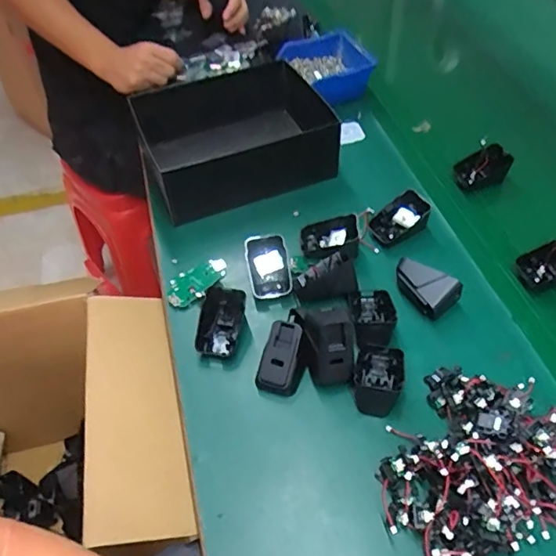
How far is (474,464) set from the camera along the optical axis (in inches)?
16.29

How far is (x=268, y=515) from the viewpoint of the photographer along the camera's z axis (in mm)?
435

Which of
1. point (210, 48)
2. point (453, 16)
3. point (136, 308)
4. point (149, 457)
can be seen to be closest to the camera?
point (149, 457)

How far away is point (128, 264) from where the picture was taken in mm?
1241

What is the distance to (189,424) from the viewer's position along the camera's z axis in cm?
49.7

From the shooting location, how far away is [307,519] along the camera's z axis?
43.3 cm

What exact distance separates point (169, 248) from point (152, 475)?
0.27 m

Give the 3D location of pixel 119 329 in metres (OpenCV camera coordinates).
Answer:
(-0.207, 0.067, 0.685)

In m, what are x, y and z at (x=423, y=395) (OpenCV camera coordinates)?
(0.137, 0.111, 0.493)

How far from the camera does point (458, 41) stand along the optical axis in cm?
171.6

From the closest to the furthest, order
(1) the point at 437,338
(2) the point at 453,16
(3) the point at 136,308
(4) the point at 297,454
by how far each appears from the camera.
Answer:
(4) the point at 297,454
(1) the point at 437,338
(3) the point at 136,308
(2) the point at 453,16

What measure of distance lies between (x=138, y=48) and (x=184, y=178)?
336 mm

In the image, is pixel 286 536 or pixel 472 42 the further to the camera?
pixel 472 42

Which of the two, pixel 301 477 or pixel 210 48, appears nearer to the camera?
pixel 301 477

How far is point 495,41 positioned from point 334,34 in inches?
40.20

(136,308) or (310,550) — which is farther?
(136,308)

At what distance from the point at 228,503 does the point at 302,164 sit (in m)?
0.41

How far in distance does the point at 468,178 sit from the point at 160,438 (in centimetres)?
50.3

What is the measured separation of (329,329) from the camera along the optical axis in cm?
47.4

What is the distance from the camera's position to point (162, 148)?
755 millimetres

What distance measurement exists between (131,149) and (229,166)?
1.223ft

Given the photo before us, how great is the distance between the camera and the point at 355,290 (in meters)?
0.56

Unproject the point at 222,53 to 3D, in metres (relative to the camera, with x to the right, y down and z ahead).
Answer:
(-0.096, -0.384, 0.897)
